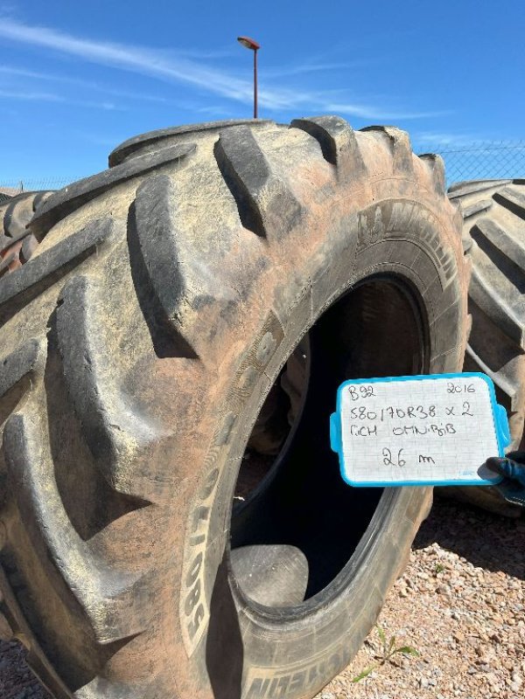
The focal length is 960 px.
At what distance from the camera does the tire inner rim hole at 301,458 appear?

Approximately 8.5 feet.

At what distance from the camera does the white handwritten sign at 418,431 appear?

Approximately 5.3 feet.

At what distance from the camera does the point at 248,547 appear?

Approximately 7.9 feet.

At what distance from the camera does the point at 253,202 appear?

Approximately 5.3 feet.

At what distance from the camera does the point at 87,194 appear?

Approximately 5.9 feet.

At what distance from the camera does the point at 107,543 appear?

Approximately 5.0 feet.

